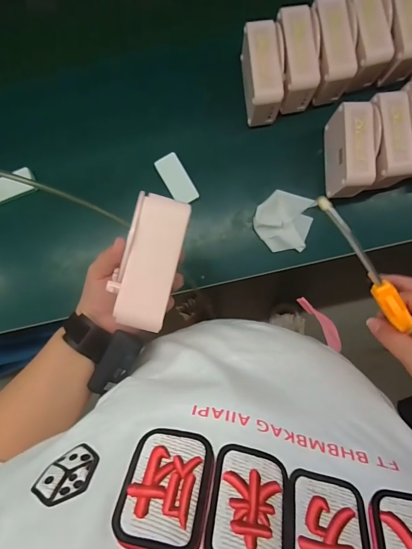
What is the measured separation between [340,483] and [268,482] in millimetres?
44

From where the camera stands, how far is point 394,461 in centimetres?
20.5

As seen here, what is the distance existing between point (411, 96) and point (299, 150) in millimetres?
175

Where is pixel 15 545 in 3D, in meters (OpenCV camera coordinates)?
(-0.082, 0.117, 0.151)

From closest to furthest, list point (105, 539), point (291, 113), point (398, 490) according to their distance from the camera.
point (105, 539), point (398, 490), point (291, 113)

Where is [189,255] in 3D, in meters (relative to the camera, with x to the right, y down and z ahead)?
(-0.030, -0.034, 0.616)

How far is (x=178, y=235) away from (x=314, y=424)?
0.19 meters

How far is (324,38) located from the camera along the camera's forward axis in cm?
52.1

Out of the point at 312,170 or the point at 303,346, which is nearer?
the point at 303,346

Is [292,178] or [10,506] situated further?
[292,178]

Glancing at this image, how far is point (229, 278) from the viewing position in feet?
2.04

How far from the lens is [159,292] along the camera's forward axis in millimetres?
323

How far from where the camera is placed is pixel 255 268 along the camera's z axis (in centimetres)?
62.0

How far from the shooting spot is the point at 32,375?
0.37 metres

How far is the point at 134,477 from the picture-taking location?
0.571 feet

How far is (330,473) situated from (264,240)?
0.44 metres

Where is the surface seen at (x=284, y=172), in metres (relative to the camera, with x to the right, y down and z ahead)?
(0.140, -0.182, 0.624)

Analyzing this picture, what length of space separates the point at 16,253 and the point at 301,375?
883 mm

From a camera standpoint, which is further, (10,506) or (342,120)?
(342,120)

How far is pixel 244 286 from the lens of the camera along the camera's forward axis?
1316 millimetres

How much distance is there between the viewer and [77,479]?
0.578 ft

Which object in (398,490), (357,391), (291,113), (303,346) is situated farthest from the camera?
(291,113)

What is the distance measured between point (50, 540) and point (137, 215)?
0.789 ft
